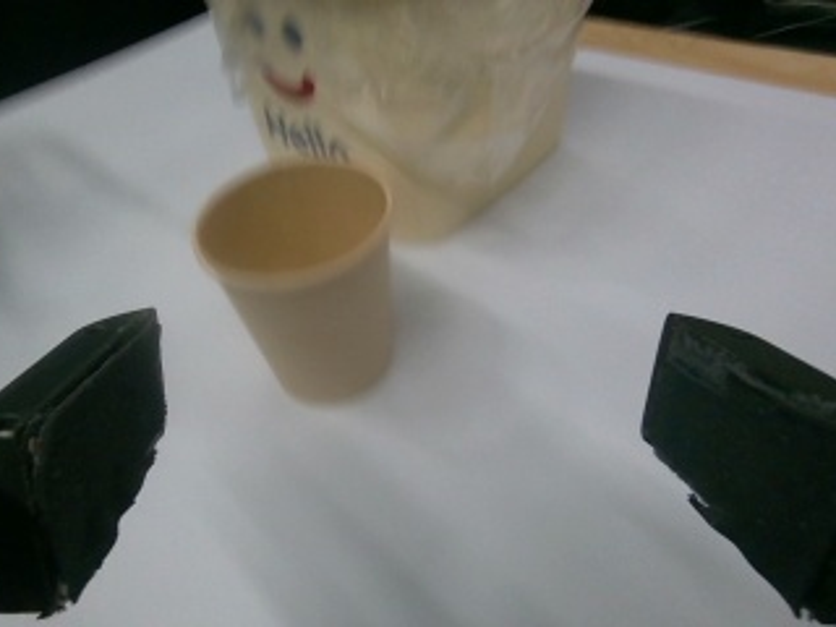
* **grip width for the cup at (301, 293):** 0.059 m.
